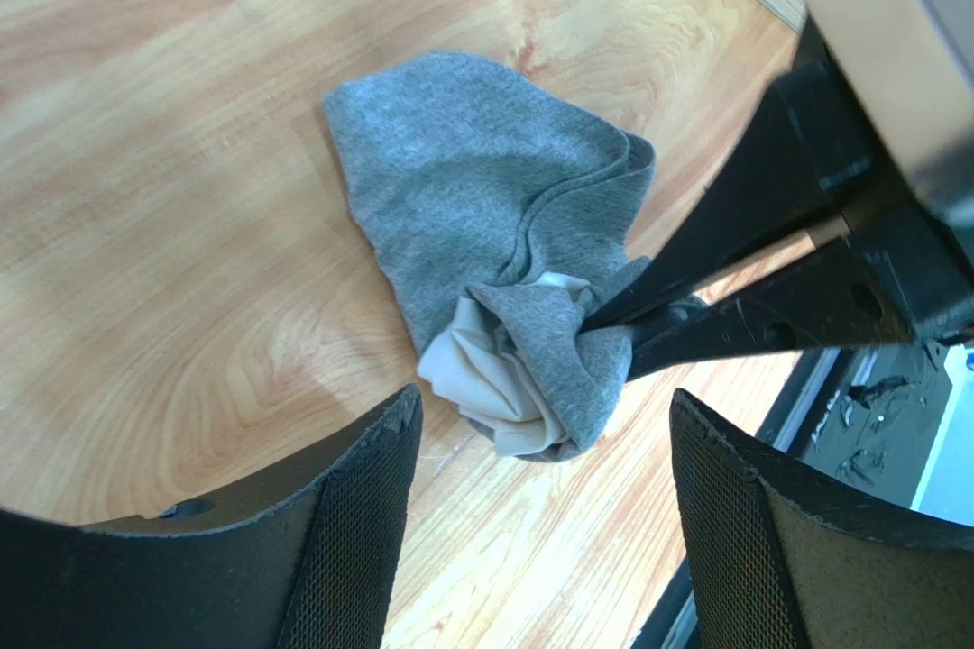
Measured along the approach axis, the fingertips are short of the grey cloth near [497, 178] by 7.7cm.
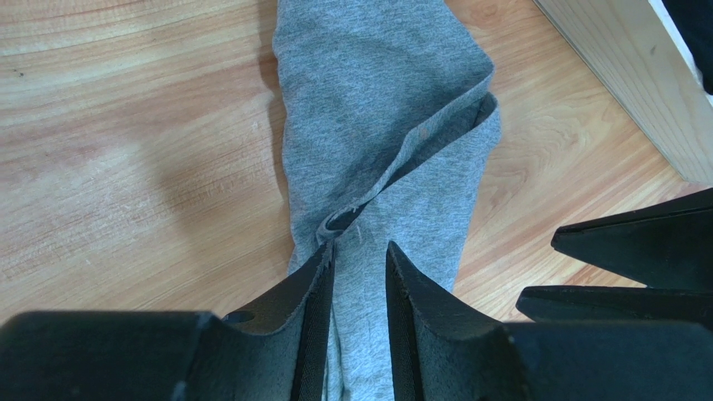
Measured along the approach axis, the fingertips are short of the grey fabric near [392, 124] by 4.8cm.
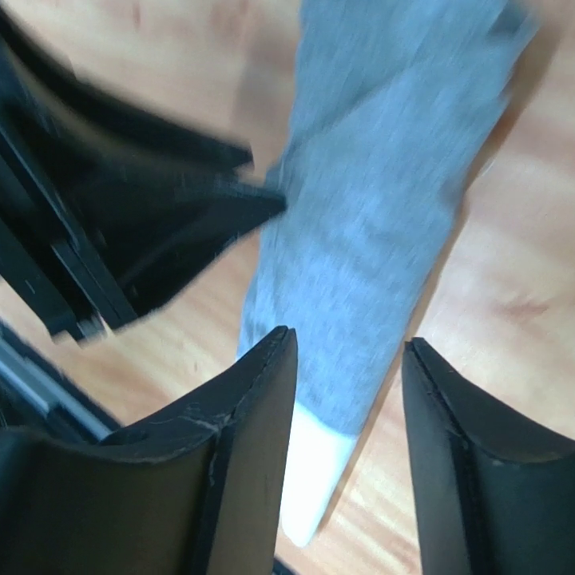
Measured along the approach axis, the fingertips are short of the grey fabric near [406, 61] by 11.7cm.
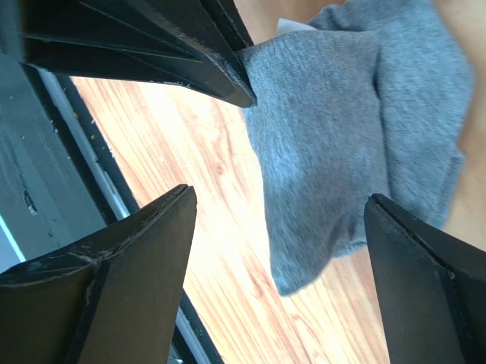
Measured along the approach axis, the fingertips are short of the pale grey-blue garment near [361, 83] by 2.6cm.
